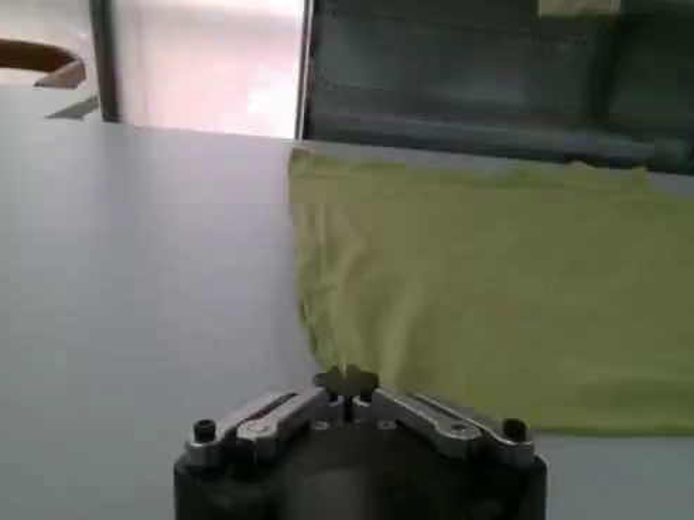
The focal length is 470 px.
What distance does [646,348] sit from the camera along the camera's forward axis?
36.5cm

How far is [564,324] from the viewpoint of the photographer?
38.0cm

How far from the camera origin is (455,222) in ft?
1.737

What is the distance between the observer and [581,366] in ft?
1.099

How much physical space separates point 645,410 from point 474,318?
0.122 meters

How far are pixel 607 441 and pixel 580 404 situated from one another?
0.081 ft

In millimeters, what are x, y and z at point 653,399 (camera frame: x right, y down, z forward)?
(202, 92, 318)

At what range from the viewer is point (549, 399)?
0.302 metres

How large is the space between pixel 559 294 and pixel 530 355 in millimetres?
102

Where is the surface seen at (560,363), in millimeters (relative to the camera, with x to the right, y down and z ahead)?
(149, 73, 335)

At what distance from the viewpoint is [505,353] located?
13.30 inches

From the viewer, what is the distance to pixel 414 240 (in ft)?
1.574

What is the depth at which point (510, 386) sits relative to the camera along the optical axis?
1.011 ft

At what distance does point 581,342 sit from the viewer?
0.360 metres

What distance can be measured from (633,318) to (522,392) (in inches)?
6.21

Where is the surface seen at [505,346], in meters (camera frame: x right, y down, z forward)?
(0.115, 0.063, 0.346)
